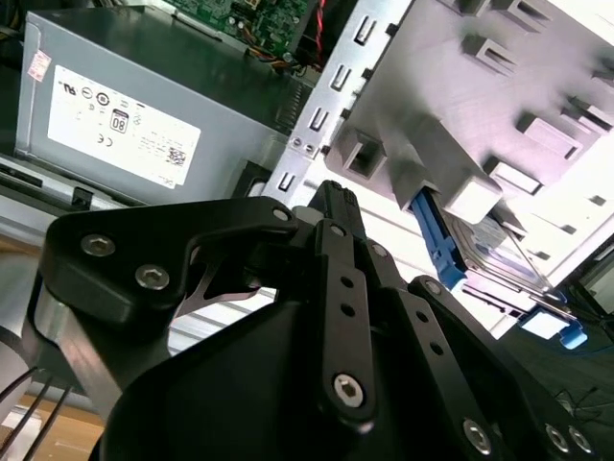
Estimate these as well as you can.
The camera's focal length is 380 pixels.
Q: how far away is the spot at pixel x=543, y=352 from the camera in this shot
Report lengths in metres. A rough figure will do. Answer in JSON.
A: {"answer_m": 1.66}
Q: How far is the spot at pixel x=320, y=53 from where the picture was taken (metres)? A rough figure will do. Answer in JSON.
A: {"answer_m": 0.18}
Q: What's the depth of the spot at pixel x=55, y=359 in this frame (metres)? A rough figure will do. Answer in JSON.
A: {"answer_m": 0.08}
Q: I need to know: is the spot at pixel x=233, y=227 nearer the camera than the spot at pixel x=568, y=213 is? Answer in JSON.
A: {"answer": true}
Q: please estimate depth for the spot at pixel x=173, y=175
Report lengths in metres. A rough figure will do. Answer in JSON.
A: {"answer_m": 0.22}
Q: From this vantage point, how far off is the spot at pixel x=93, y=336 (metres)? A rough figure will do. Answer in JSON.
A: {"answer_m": 0.07}
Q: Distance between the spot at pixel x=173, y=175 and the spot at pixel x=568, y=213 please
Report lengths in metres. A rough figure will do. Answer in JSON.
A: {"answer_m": 0.40}
